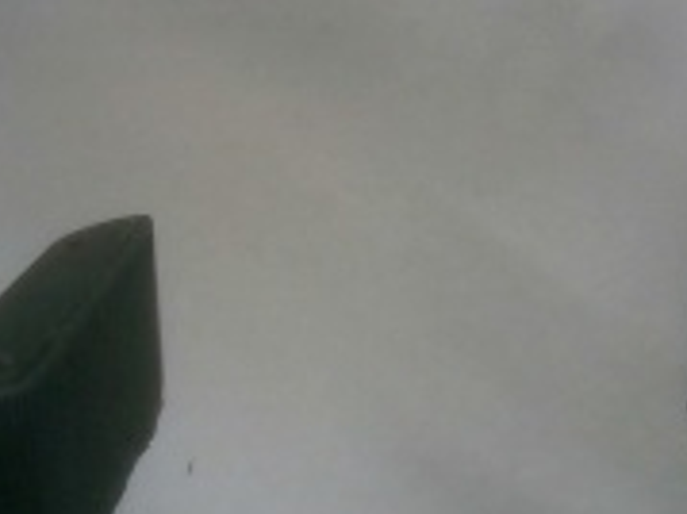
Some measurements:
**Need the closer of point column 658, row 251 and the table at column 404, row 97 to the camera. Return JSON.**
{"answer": "point column 658, row 251"}

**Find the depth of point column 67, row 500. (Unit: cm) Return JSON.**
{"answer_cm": 7.5}

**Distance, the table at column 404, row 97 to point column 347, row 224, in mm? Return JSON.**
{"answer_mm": 41}

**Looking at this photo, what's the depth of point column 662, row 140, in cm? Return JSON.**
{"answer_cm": 20.6}

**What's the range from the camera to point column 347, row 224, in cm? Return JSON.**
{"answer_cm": 21.5}

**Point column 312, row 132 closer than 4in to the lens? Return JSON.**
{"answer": false}

